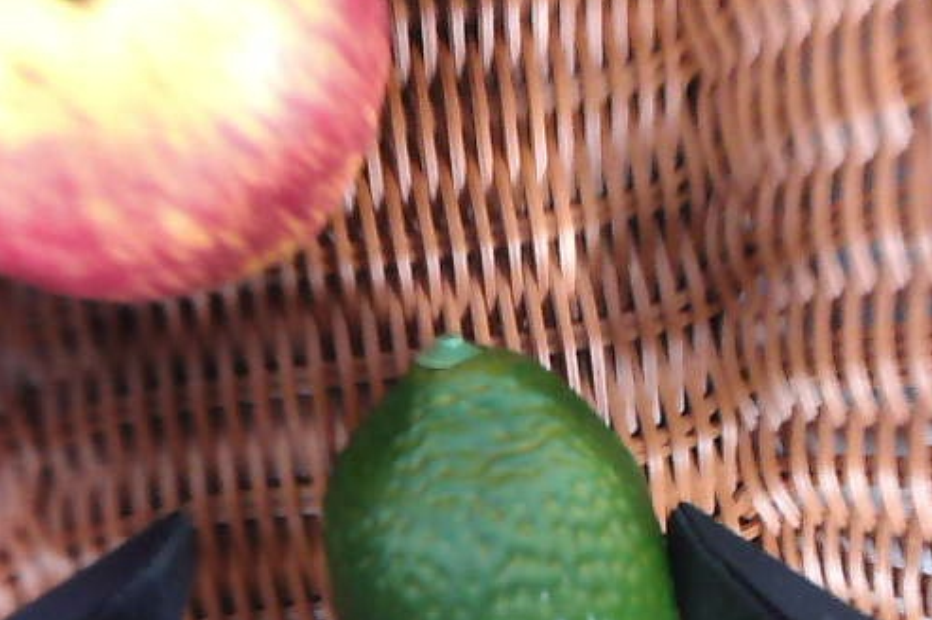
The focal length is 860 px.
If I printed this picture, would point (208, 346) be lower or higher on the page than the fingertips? higher
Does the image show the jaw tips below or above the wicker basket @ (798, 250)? below
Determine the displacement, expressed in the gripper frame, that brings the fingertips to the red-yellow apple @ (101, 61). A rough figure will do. left by 4 centimeters, then up by 7 centimeters, then back by 1 centimeter
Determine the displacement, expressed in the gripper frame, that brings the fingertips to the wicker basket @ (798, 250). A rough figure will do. right by 6 centimeters, then up by 3 centimeters, then forward by 4 centimeters
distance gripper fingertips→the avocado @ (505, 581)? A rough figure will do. 2 centimeters
